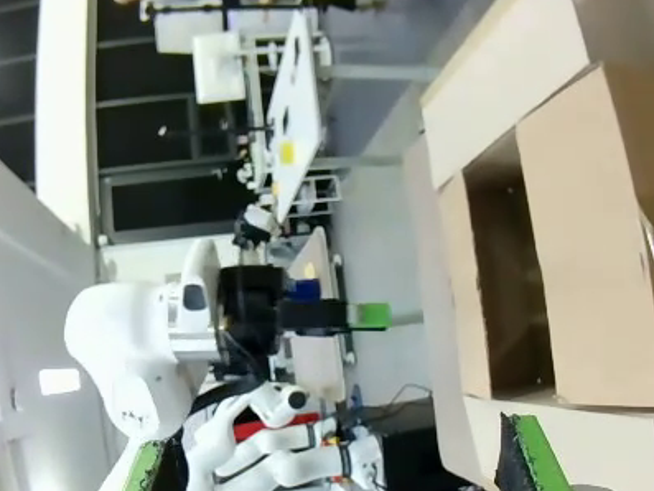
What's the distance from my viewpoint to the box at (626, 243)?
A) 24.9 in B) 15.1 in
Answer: B)
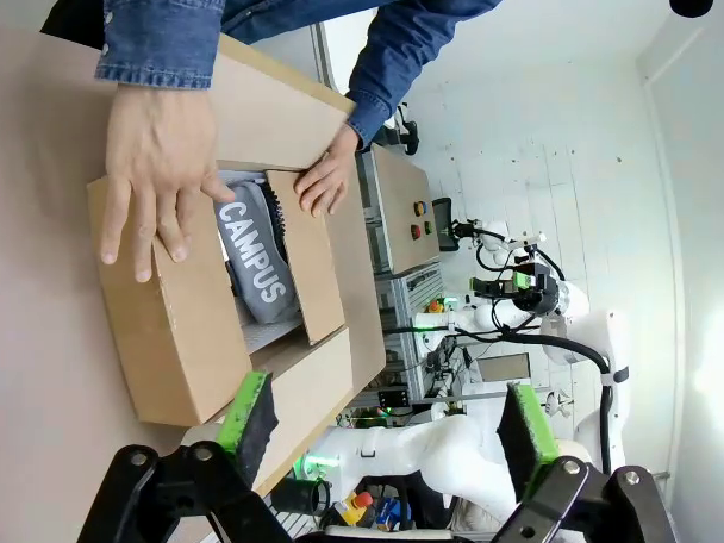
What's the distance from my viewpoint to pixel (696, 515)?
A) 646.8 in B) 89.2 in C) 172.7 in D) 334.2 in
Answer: B)
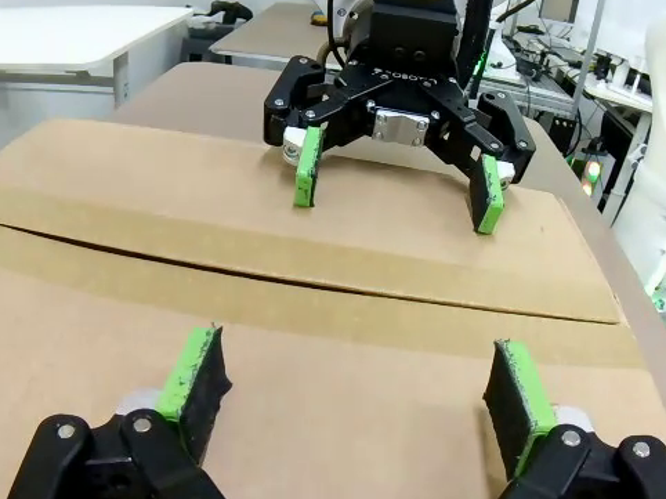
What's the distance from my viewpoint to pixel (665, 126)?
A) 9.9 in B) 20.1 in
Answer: B)
